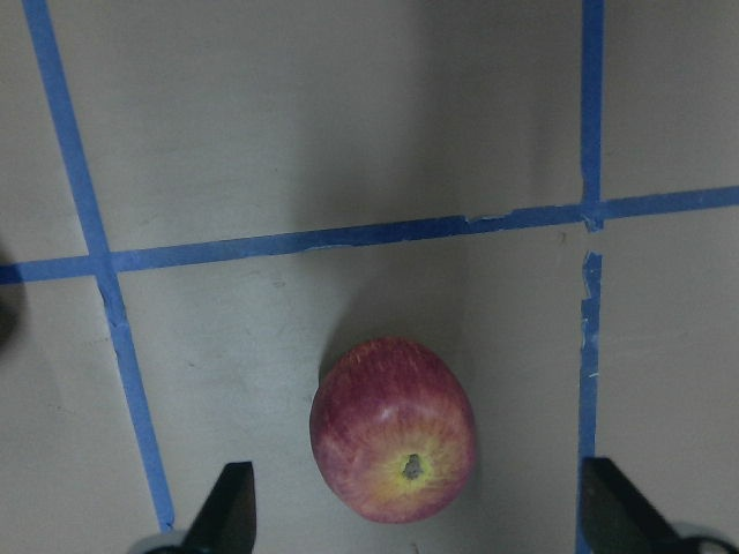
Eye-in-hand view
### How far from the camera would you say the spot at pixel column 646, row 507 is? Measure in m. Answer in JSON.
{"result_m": 0.117}

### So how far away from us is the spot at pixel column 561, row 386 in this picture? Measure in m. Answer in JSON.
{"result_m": 0.292}

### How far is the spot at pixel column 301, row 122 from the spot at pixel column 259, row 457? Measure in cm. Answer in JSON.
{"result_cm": 17.8}

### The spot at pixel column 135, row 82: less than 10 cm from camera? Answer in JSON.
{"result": false}

